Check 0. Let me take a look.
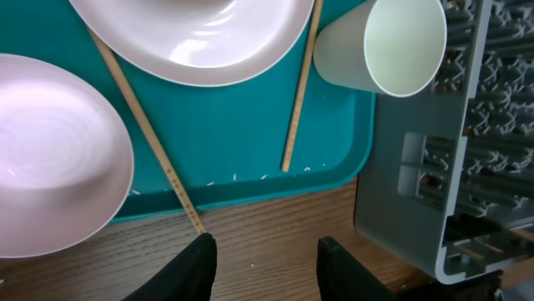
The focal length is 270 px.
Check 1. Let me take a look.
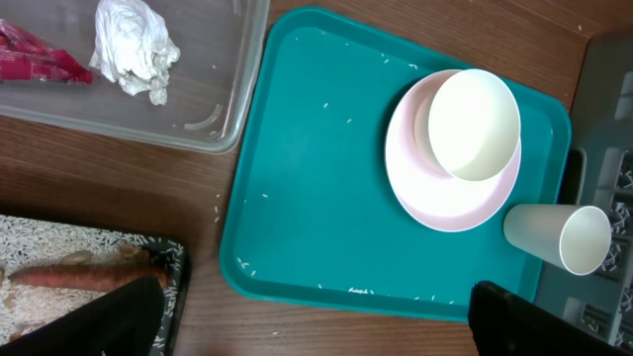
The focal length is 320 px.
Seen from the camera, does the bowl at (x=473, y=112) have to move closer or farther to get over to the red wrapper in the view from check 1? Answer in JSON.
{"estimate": "closer"}
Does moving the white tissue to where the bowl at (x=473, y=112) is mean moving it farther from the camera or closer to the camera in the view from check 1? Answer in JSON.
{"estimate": "farther"}
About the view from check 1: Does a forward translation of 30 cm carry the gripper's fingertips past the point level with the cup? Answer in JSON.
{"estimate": true}
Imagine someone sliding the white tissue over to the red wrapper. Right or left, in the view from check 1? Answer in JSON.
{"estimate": "left"}
